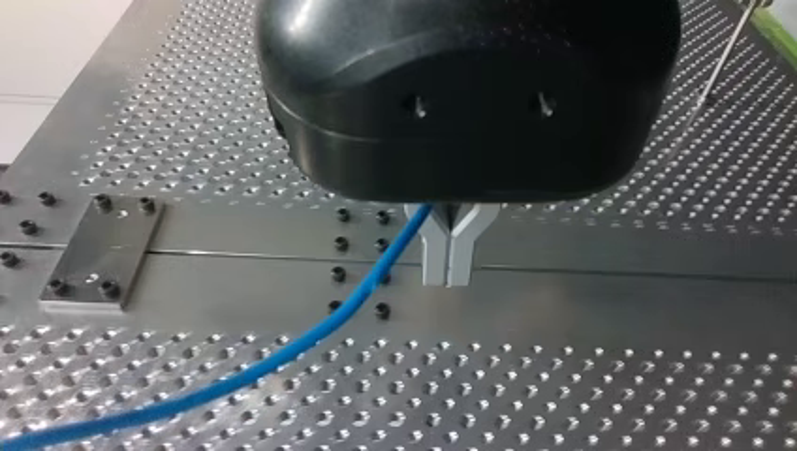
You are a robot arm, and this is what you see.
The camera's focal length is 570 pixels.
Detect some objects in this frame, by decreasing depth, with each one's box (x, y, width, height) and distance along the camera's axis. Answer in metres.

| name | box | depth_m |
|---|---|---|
| black screw | [139, 197, 17, 17] | 0.406 |
| black screw | [94, 194, 19, 18] | 0.403 |
| black screw | [19, 220, 20, 15] | 0.391 |
| black screw | [376, 303, 15, 18] | 0.371 |
| metal plate | [39, 195, 126, 117] | 0.366 |
| black screw | [0, 252, 21, 17] | 0.364 |
| black screw | [100, 280, 20, 19] | 0.352 |
| black screw | [47, 278, 23, 19] | 0.352 |

